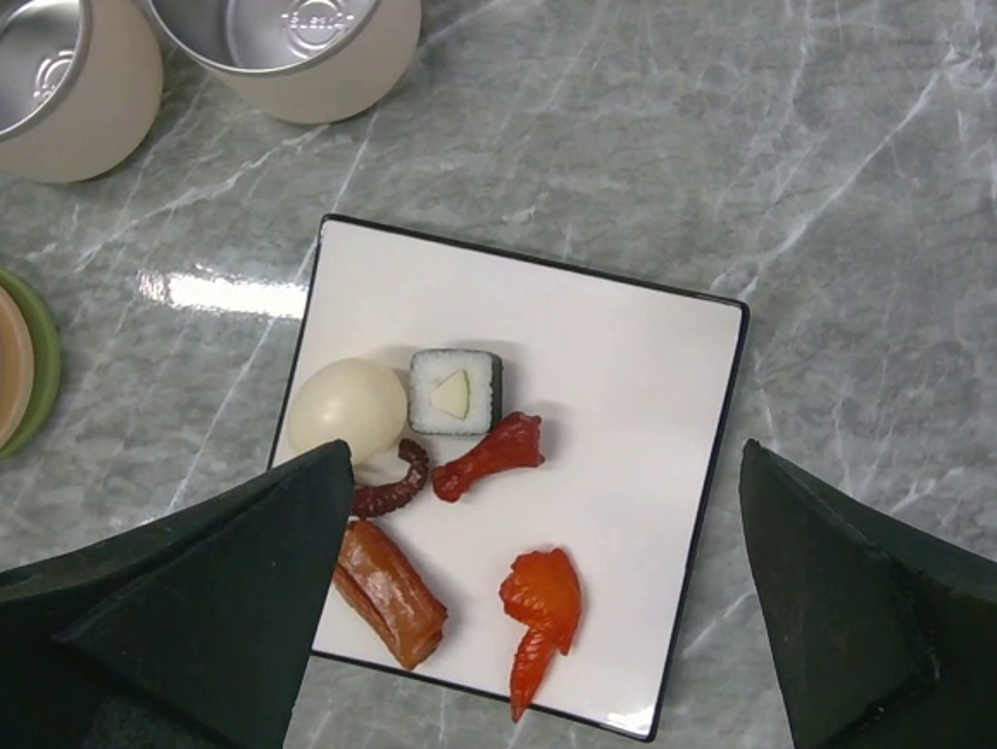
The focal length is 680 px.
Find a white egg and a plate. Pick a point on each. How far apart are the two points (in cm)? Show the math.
White egg: pixel (354, 401), depth ≈ 30.7 cm
Plate: pixel (627, 363), depth ≈ 33.4 cm
Gap across the image ≈ 12.7 cm
Depth gap = 33.4 - 30.7 = 2.7 cm
Total distance = √(gap across the image² + depth gap²) = √(12.7² + 2.7²) = 13.0 cm
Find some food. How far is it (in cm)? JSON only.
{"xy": [511, 447], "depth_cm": 32.3}
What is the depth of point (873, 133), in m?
0.347
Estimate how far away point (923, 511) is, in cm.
33.8
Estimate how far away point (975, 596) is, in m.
0.068
